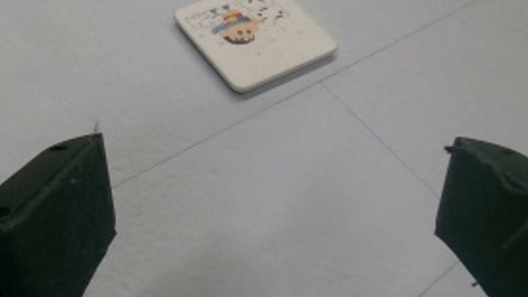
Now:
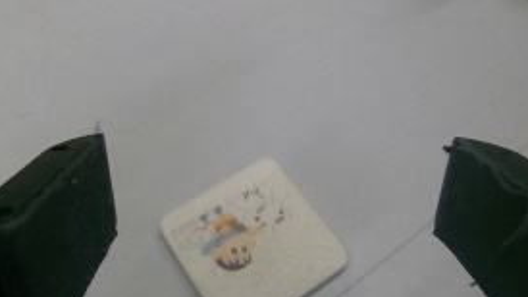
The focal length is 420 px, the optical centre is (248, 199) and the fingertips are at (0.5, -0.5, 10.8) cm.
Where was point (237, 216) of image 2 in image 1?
[243, 11]
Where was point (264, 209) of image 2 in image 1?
[266, 9]
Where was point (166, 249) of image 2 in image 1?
[180, 34]
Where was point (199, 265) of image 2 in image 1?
[210, 39]
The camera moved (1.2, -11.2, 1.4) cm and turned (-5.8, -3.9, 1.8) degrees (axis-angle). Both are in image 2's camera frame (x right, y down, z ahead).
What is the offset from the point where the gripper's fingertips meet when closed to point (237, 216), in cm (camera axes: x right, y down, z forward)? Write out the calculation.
Same point in image 1: (243, 11)
Lens distortion: small
Corrected for the turn = (243, 11) rotated by (5.8, 3.9, -1.8) degrees = (265, -43)
Parallax in y = -43 - 216 = -259 px
Pixels from centre = -43 - 199 = -242 px
Depth = (focal length · move down - pixels from centre · move ahead) / parallax = (420 · (-11.2) - (-242) · 1.4) / (-259) = (-4704 - (-338.8)) / (-259) = -4365.2 / (-259) = 16.9 cm
Right of the camera = (x - centre x) · depth / focal length = (237 - 248) · 16.9 / 420 = -0.4 cm
Down from the camera = (y - centre y) · depth / focal length = (216 - 199) · 16.9 / 420 = 0.7 cm
From the fingertips = (right, down, depth) - fingertips = (-0.4, 0.7, 16.9) - (0.5, -0.5, 10.8) = (-0.9, 1.2, 6.1) cm
If I closed now, would that point be between the fingertips? no
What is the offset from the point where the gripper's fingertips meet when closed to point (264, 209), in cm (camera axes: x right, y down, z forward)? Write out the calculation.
Same point in image 1: (266, 9)
Lens distortion: small
Corrected for the turn = (266, 9) rotated by (5.8, 3.9, -1.8) degrees = (289, -47)
Parallax in y = -47 - 209 = -256 px
Pixels from centre = -47 - 199 = -246 px
Depth = (focal length · move down - pixels from centre · move ahead) / parallax = (420 · (-11.2) - (-246) · 1.4) / (-256) = (-4704 - (-344.4)) / (-256) = -4359.6 / (-256) = 17.0 cm
Right of the camera = (x - centre x) · depth / focal length = (264 - 248) · 17.0 / 420 = 0.6 cm
Down from the camera = (y - centre y) · depth / focal length = (209 - 199) · 17.0 / 420 = 0.4 cm
From the fingertips = (right, down, depth) - fingertips = (0.6, 0.4, 17.0) - (0.5, -0.5, 10.8) = (0.1, 0.9, 6.2) cm
If I closed now, would that point be between the fingertips? no
